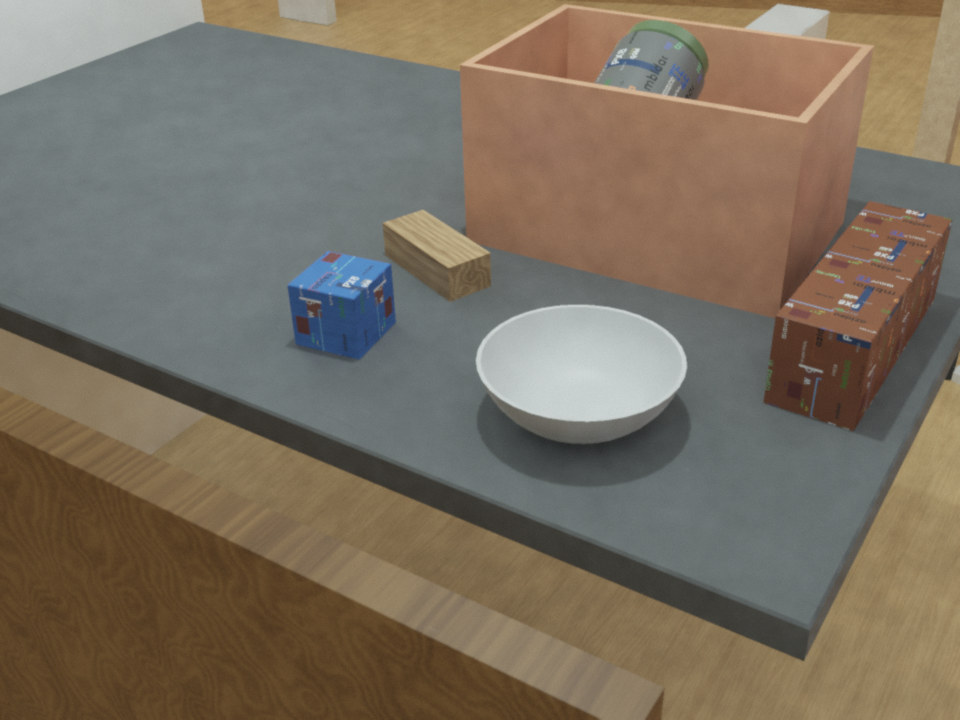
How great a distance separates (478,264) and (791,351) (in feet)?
0.948

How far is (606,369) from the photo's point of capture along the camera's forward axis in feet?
2.739

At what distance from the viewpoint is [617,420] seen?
0.723 m

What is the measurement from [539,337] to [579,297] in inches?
4.71

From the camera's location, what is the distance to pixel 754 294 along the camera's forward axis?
0.908 meters

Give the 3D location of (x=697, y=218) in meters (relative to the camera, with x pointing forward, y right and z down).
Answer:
(0.900, 0.178, -0.116)

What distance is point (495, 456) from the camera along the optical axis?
0.768 m

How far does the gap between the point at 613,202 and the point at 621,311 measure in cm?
14.0

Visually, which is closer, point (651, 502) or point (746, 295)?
point (651, 502)

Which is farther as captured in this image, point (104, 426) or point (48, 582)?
point (104, 426)

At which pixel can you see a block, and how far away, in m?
[437, 255], 0.946 m

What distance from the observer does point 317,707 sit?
0.412 metres

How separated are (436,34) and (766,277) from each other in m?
3.002

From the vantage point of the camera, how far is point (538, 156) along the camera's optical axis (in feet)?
3.114

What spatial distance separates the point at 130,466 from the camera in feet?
1.389

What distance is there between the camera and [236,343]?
35.40 inches

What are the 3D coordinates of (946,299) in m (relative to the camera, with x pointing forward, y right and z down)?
(0.927, 0.393, -0.051)

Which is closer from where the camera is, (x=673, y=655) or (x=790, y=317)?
(x=790, y=317)
